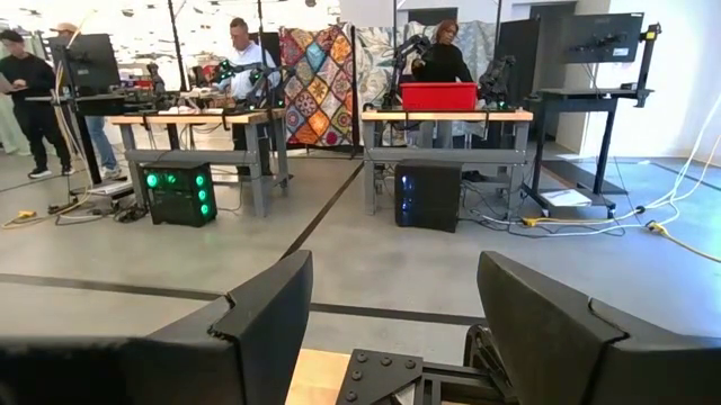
How much greater is the camera distance to pixel x=641, y=71 than to pixel x=495, y=381? Round it. Tell me briefly. The range offset of pixel x=641, y=71 beyond pixel x=495, y=381 is 218 centimeters.
Tell me how much more distant pixel x=380, y=255 is than pixel x=203, y=327. Round it. Tell me briefly. Behind pixel x=203, y=327, at a greater camera distance, sits pixel x=380, y=255, by 233 centimeters.
distance camera pixel x=159, y=235
Round it. Tell me briefly. Looking through the camera, pixel x=159, y=235 is about 275 centimeters away.
Say the depth of pixel x=553, y=20. Round it. Tell me briefly. Pixel x=553, y=20 appears at a camera distance of 270 centimeters.
So how far away from us is pixel x=463, y=189 in this picture? Round it. Tell me briefly. Looking through the camera, pixel x=463, y=189 is about 293 centimeters away.
